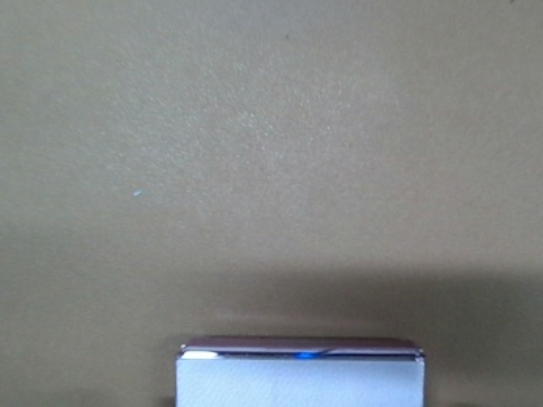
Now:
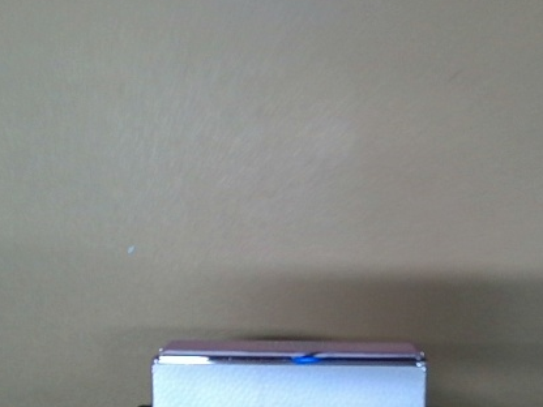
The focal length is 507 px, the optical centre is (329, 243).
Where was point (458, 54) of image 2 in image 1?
out of view
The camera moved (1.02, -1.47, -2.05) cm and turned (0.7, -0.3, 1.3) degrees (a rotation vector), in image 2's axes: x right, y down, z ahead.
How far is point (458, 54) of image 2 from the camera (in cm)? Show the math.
Match in image 1: out of view, so can't triangulate
Depth by eye ≈ 17.5 cm
